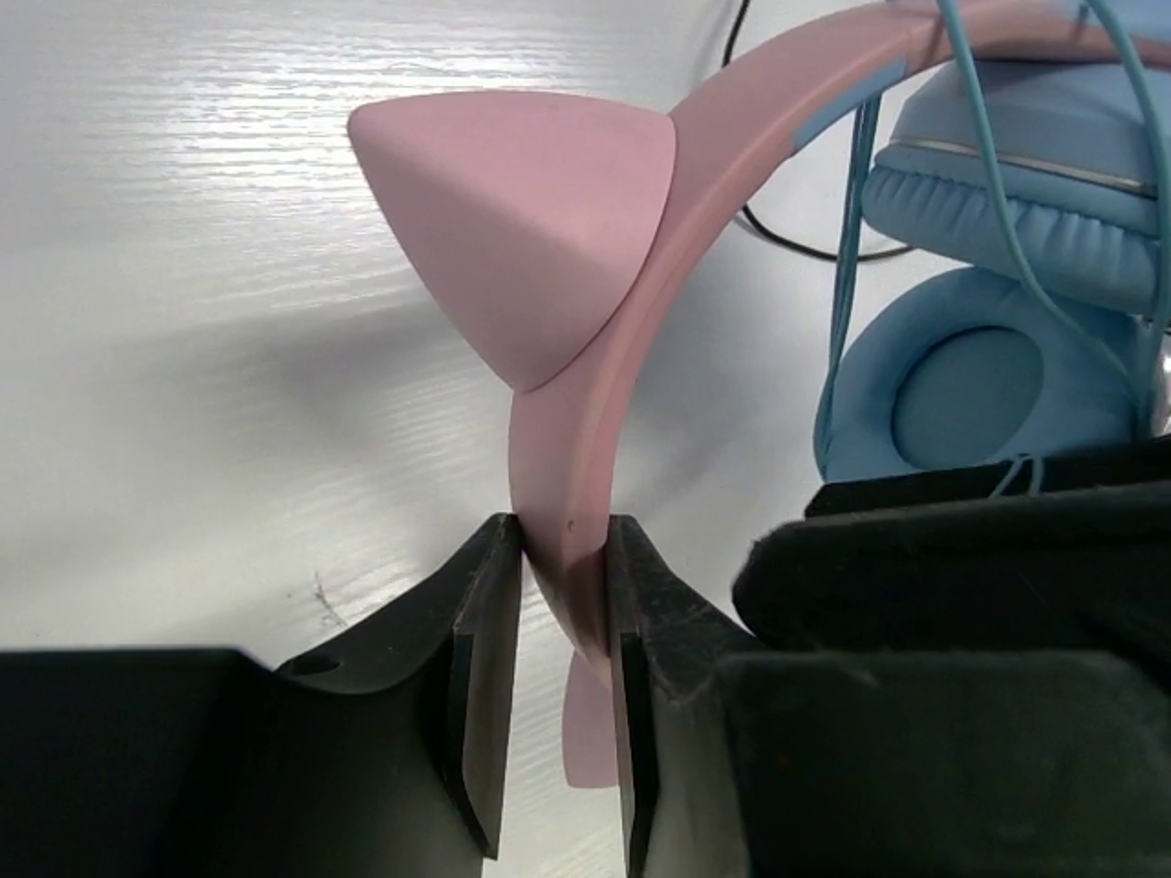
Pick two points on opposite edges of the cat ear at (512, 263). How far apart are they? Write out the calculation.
True size ≈ 4.9 cm
Edges: (512, 92), (512, 386)
Size in the image = 386 − 92 = 294 px
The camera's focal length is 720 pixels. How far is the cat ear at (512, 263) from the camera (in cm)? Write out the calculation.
Distance = focal length × true size ÷ size in the image = 720 × 4.9 ÷ 294 = 12.0 cm
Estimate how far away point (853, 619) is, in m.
0.074
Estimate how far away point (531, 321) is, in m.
0.119
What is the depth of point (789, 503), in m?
0.289
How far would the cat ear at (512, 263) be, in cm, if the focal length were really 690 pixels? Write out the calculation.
Distance = focal length × true size ÷ size in the image = 690 × 4.9 ÷ 294 = 11.5 cm
